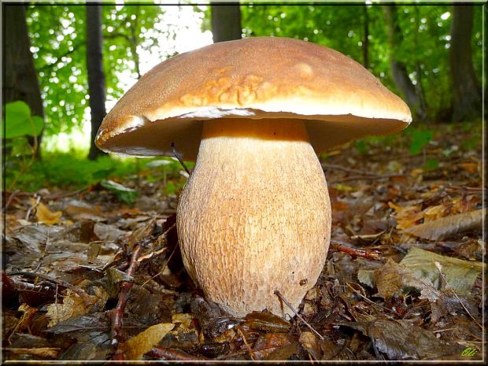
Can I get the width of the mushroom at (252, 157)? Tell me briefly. Maybe 0.148 meters.
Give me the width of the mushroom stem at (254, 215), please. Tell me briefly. About 0.076 meters.
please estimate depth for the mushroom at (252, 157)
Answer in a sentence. It's 0.244 meters away.
